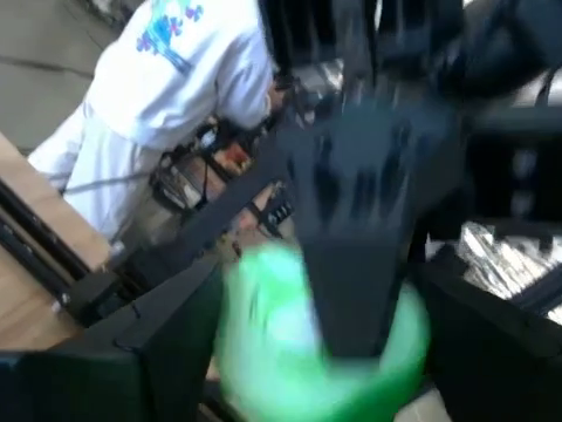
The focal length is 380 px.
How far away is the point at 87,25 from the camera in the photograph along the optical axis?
175.11 inches

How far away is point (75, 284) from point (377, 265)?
1.834 feet

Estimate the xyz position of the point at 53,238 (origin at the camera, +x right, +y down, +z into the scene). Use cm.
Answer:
(-34.5, 4.2, 56.8)

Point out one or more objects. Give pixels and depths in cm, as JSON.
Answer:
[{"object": "lime", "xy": [258, 322], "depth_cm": 9.2}]

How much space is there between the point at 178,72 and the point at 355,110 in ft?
2.412

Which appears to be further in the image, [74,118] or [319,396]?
[74,118]

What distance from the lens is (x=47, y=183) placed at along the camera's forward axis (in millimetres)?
663

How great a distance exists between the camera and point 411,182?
0.358 ft

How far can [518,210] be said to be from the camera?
15.3 centimetres

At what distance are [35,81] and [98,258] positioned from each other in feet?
9.224

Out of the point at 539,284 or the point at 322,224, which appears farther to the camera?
the point at 539,284

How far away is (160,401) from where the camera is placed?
0.211 ft

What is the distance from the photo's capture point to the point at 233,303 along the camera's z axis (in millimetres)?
97

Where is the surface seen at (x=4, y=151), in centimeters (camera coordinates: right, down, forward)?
(-46.4, -9.9, 62.7)

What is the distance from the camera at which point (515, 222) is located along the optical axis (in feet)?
0.510

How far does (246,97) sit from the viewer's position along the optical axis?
2.697 feet

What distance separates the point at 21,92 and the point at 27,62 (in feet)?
1.595

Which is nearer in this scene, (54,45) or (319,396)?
(319,396)
